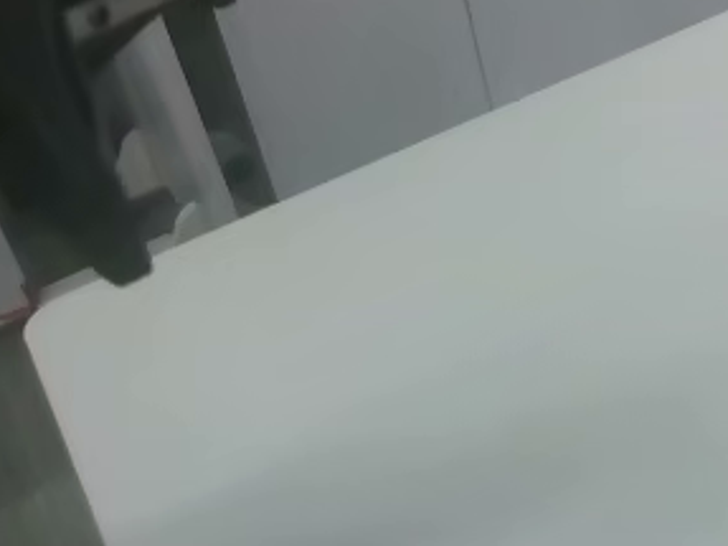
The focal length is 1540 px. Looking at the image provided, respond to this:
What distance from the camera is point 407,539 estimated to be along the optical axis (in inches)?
21.71

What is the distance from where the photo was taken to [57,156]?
32.6cm

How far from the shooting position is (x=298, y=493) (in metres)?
0.592

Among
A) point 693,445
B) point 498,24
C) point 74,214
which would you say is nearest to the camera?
point 74,214

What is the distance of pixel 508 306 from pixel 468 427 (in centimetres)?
8.7

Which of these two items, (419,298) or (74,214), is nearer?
(74,214)

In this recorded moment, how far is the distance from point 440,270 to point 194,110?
1.113 metres

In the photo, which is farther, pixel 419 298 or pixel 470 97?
pixel 470 97

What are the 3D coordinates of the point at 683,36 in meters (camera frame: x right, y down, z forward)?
(0.174, -0.128, 0.848)

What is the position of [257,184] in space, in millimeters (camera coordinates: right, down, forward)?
(-120, -100, 1766)

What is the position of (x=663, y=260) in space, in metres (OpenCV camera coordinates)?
(0.130, -0.006, 0.666)

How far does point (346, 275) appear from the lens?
28.73 inches

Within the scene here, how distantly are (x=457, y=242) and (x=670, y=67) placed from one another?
0.180 meters

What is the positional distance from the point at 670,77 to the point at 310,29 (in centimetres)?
77.5

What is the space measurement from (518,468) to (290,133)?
44.43 inches

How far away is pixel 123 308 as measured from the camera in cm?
75.9

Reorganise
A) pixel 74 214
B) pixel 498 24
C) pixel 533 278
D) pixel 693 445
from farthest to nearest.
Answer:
pixel 498 24 > pixel 533 278 > pixel 693 445 > pixel 74 214

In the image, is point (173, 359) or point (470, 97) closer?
point (173, 359)

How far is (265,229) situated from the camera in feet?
2.594

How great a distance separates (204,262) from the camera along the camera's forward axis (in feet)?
2.555

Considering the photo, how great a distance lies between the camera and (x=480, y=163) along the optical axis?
0.791 m

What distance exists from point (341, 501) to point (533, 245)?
0.184 m

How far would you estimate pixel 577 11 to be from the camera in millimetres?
1262
